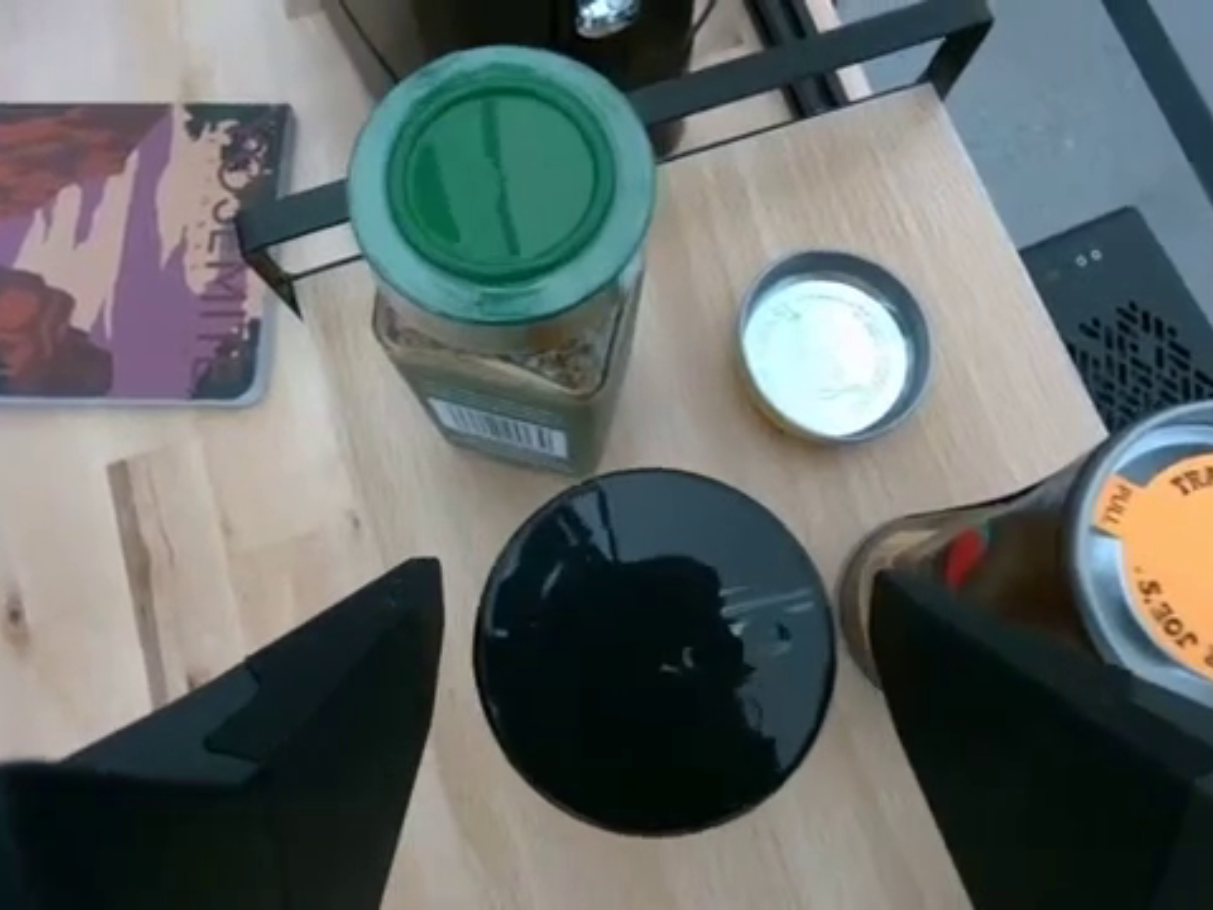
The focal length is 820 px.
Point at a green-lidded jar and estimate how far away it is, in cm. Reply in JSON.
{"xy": [499, 185], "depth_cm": 11.7}
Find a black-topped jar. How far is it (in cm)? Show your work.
Location: (650, 623)
Opposite edges: (653, 471), (653, 832)
Size in the image = 832 - 471 = 361 px
Physical size ~ 4.4 cm
Distance = focal length * physical size / size in the image = 820 * 4.4 / 361 = 10.0 cm
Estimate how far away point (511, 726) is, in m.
0.100
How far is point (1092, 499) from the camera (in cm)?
11.1
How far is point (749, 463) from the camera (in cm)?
21.6
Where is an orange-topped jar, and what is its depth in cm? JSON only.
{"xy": [1191, 554], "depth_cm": 11.0}
